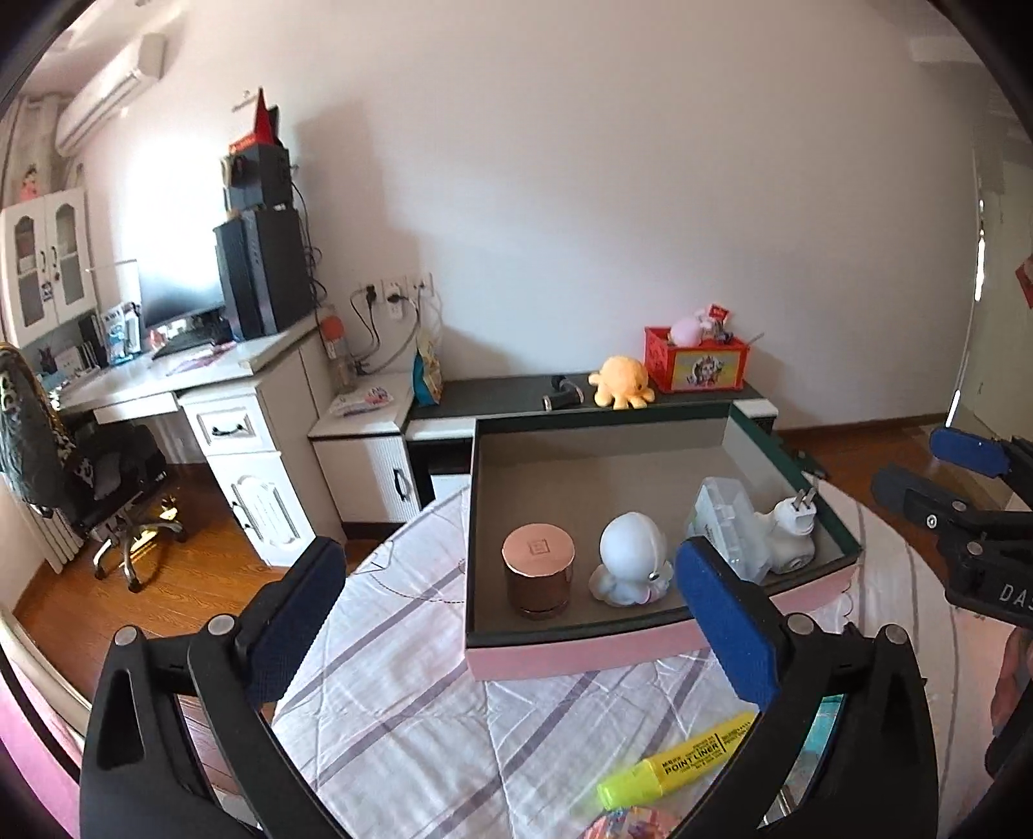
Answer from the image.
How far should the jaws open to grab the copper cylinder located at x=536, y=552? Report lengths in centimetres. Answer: 4.0
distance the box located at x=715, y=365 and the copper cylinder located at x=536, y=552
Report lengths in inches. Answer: 46.7
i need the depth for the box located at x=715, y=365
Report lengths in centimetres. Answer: 117.8
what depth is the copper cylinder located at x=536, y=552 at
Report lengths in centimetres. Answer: 23.8
